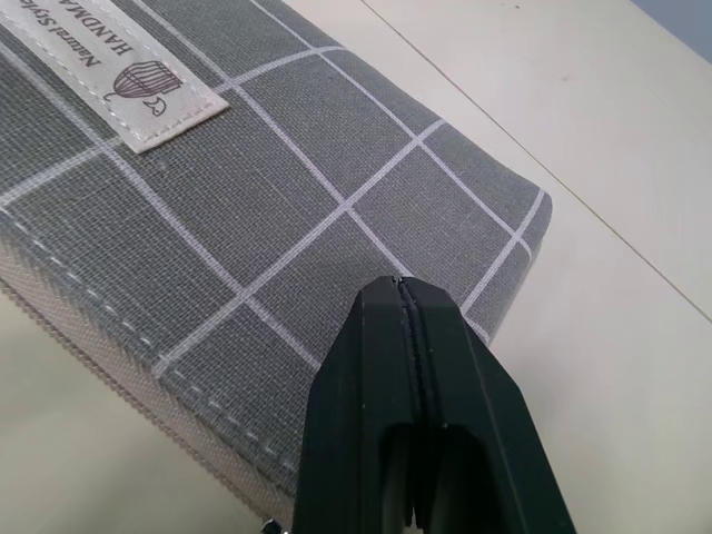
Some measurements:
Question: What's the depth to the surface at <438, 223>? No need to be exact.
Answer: 126 mm.

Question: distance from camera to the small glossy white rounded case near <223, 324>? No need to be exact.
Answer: Not found.

